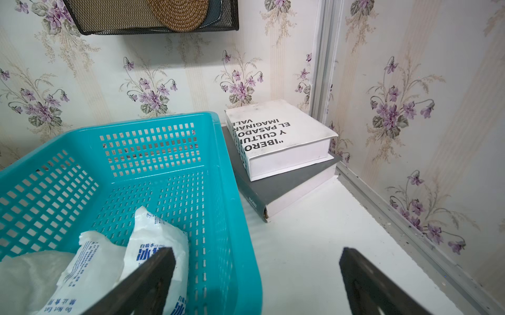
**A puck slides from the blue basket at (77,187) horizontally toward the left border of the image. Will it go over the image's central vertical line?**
no

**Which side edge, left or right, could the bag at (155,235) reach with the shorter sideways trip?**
left

